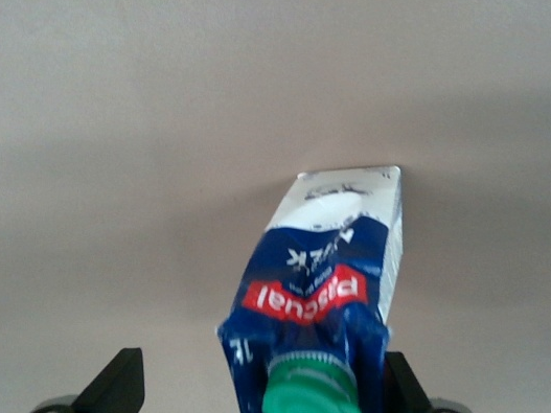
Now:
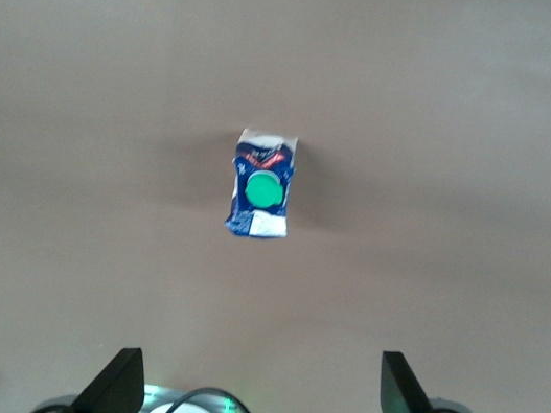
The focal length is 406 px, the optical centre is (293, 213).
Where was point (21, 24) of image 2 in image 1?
out of view
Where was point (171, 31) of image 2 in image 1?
[123, 40]
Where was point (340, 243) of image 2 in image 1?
[516, 324]
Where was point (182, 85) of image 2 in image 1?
[170, 129]
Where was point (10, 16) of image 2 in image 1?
out of view
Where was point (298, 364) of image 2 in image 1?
out of view
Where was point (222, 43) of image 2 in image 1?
[216, 31]
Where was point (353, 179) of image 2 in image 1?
[525, 211]
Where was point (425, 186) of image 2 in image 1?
out of view
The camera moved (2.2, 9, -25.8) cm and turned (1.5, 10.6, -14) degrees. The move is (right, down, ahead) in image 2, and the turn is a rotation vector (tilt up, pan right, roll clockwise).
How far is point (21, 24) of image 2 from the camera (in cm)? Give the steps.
Same point in image 1: out of view, so can't triangulate
Estimated depth ~ 50.5 cm
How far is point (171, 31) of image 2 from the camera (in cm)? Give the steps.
Same point in image 1: (123, 40)
Lens distortion: small
Without the rotation = (123, 40) rotated by (-1.5, -10.6, 14) degrees = (82, -11)
Disparity in x = 82 - 171 = -89 px
Pixels from centre = 82 - 293 = -211 px
Depth = (focal length * move right - pixels from centre * move ahead) / disparity = (406 * 2.2 - (-211) * (-25.8)) / (-89) = (893.2 - 5443.8) / (-89) = -4550.6 / (-89) = 51.1 cm
